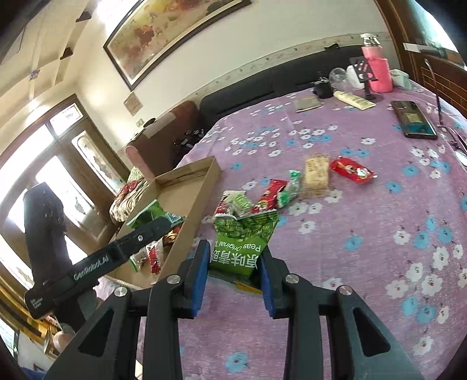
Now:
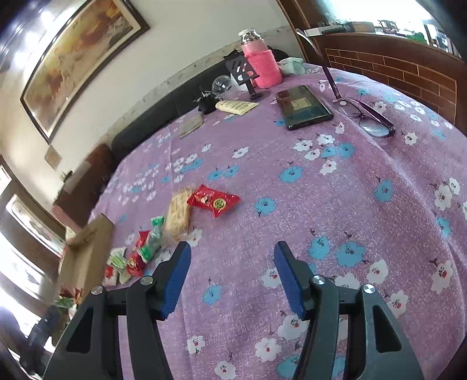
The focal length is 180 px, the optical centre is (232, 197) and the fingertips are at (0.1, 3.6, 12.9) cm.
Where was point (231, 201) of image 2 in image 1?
[370, 175]
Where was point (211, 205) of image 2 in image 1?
[355, 173]
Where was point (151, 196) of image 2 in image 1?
[275, 153]
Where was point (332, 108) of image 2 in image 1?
[437, 131]
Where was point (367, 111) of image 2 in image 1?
[461, 143]
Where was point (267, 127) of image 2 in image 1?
[387, 128]
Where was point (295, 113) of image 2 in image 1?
[410, 124]
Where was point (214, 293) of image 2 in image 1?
[355, 242]
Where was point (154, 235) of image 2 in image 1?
[295, 185]
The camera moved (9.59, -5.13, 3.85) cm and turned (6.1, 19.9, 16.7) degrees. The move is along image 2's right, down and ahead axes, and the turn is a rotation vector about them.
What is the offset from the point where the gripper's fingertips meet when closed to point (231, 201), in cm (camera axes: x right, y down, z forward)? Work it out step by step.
In image 1: (370, 175)
Lens distortion: too large to triangulate
Depth by eye ≈ 19.6 cm
Right of the camera = (x − centre x) × depth / focal length = (231 − 232) × 19.6 / 180 = -0.1 cm
Down from the camera = (y − centre y) × depth / focal length = (201 − 197) × 19.6 / 180 = 0.4 cm
From the fingertips = (right, down, depth) − fingertips = (-0.1, 0.4, 19.6) − (0.1, 3.6, 12.9) = (-0.2, -3.2, 6.7) cm
Would closing now pinch that exact spot? no
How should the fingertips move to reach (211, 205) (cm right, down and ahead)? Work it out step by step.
In image 1: (355, 173)
Lens distortion: too large to triangulate
Depth by eye ≈ 19.9 cm
Right of the camera = (x − centre x) × depth / focal length = (211 − 232) × 19.9 / 180 = -2.3 cm
Down from the camera = (y − centre y) × depth / focal length = (205 − 197) × 19.9 / 180 = 0.9 cm
From the fingertips = (right, down, depth) − fingertips = (-2.3, 0.9, 19.9) − (0.1, 3.6, 12.9) = (-2.4, -2.7, 7.0) cm
Would closing now pinch that exact spot? no
